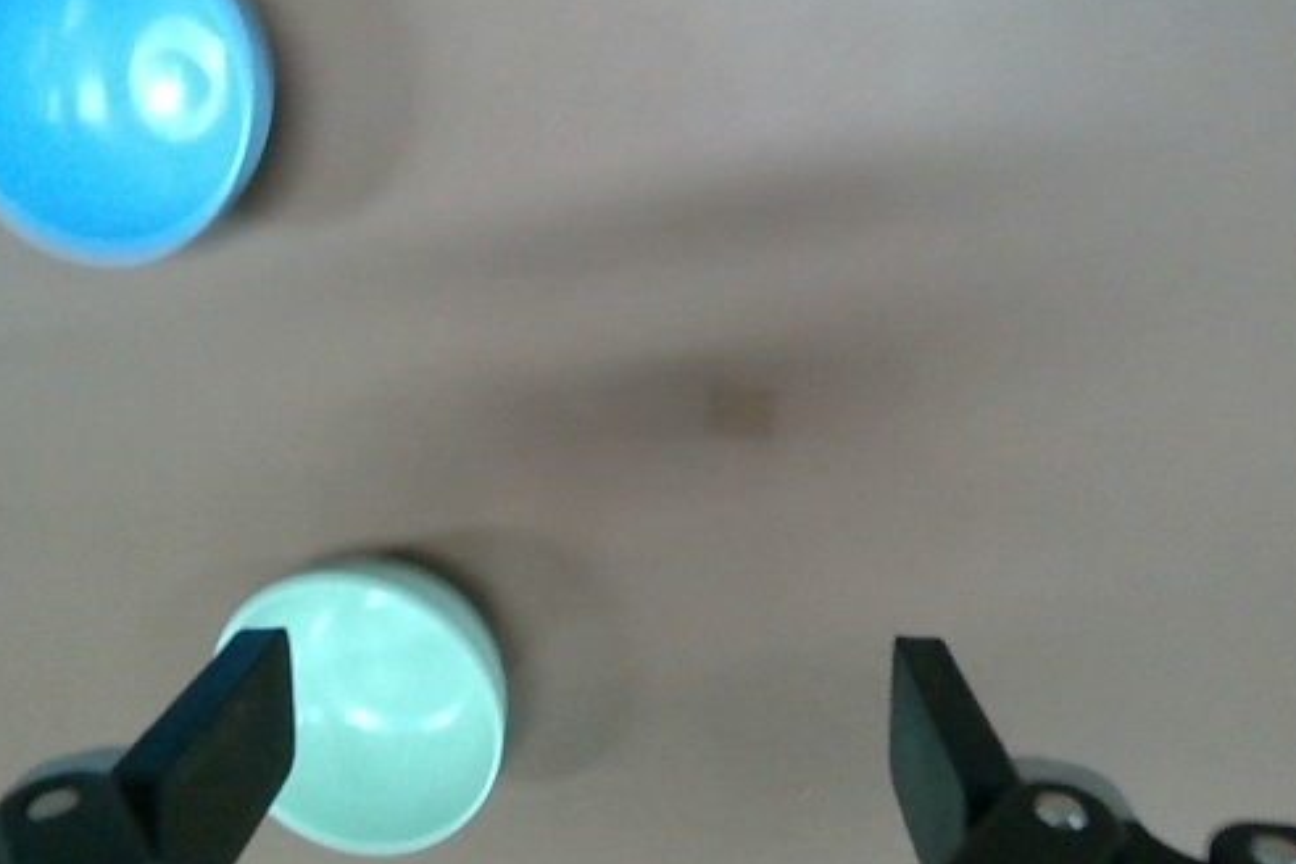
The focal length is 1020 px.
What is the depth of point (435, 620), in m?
0.437
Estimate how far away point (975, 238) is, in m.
0.414
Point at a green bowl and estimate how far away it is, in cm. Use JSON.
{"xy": [401, 702], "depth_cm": 46.7}
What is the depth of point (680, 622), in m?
0.467
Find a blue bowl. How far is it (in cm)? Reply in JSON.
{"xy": [101, 56], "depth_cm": 42.4}
